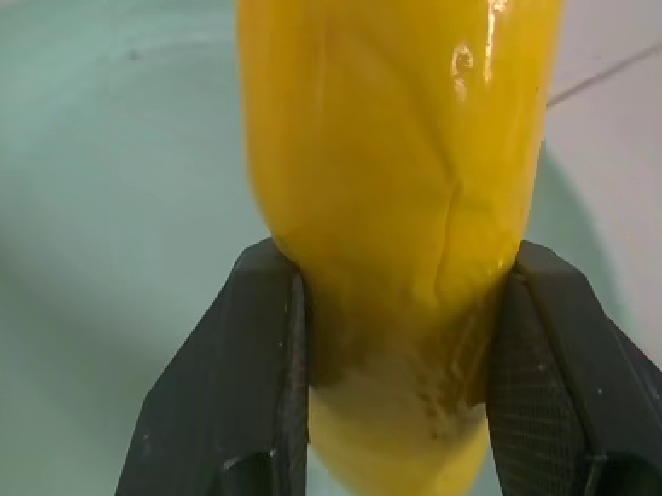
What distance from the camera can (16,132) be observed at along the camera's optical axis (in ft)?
0.626

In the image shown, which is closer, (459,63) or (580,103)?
(459,63)

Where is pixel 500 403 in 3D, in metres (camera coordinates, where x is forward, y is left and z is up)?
(0.080, -0.020, -0.018)

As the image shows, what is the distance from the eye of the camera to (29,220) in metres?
0.182

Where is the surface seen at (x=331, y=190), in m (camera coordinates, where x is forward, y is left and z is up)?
(0.072, 0.000, 0.006)

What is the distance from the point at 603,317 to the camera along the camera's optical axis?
0.070 meters

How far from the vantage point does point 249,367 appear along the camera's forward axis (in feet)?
0.215

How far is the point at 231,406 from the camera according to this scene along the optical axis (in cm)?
6.4

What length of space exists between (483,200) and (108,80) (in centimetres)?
17.4

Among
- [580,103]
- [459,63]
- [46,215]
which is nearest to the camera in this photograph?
[459,63]

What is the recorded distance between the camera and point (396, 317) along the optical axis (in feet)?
0.254

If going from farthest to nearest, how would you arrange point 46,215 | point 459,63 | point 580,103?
1. point 580,103
2. point 46,215
3. point 459,63

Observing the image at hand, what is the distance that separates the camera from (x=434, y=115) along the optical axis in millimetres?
66

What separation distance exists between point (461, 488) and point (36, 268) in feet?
0.417

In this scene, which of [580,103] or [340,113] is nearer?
[340,113]

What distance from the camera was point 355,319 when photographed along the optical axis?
0.079 meters

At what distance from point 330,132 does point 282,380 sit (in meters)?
0.025

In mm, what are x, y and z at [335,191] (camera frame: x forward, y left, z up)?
(72, 0, 6)

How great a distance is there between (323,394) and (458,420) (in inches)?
0.68

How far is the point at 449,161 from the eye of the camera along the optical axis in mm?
67

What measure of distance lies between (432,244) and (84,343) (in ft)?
0.423

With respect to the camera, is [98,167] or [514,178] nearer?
[514,178]

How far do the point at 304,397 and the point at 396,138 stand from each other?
3.0 centimetres
